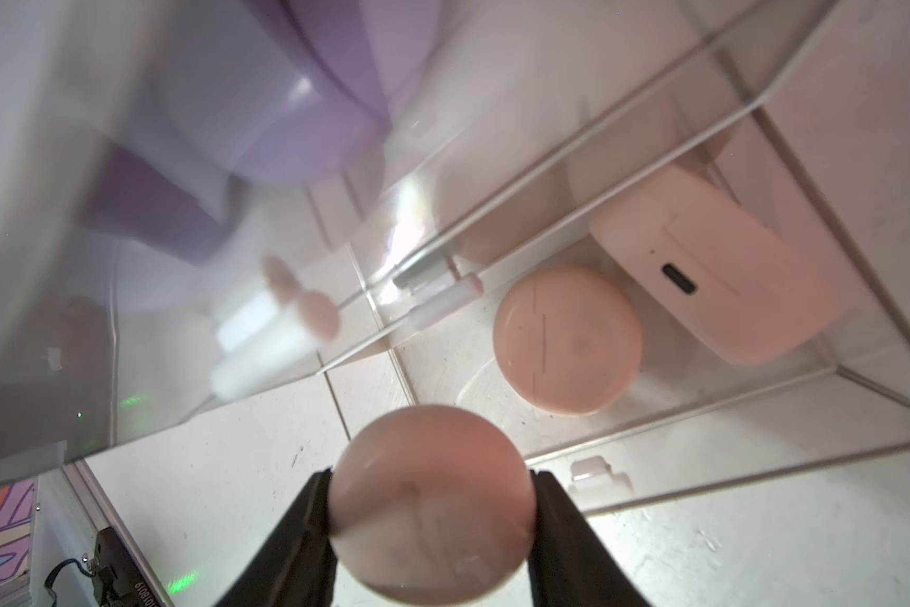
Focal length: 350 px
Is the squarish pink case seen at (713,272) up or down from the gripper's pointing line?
up
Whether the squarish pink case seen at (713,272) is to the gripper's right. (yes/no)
Yes
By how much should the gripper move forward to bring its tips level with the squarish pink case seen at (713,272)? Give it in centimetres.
1.6
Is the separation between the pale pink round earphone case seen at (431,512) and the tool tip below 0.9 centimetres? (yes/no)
No
